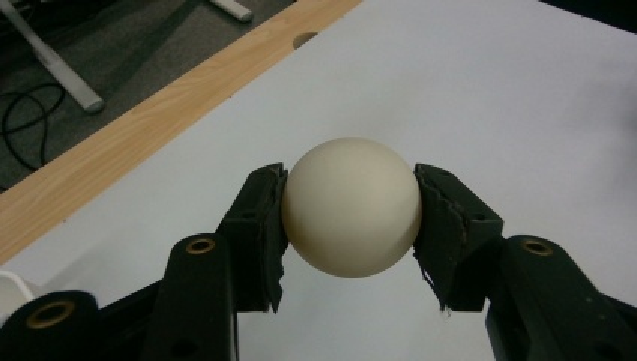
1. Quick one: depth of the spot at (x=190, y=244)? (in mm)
72 mm
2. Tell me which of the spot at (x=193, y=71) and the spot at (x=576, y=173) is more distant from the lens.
the spot at (x=193, y=71)
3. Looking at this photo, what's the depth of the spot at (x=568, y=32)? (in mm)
414 mm
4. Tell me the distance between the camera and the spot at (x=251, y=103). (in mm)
359 mm
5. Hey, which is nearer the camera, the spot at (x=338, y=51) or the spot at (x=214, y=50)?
the spot at (x=338, y=51)
